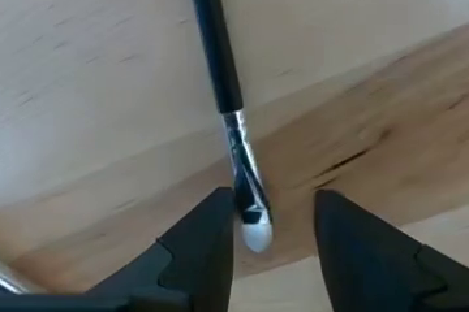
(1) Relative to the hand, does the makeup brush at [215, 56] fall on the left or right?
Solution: left
